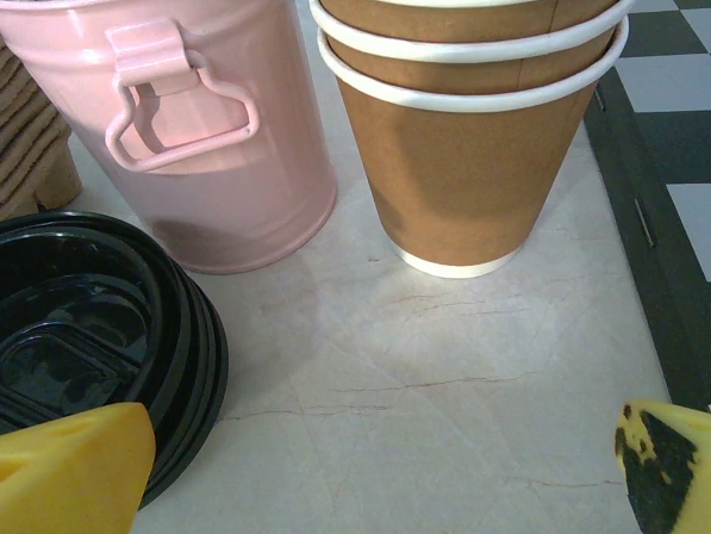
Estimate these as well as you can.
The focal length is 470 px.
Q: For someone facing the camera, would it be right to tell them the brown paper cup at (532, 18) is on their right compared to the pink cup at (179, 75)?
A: no
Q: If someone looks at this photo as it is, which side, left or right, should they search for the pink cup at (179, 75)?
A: left
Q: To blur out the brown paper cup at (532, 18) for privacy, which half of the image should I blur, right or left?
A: right
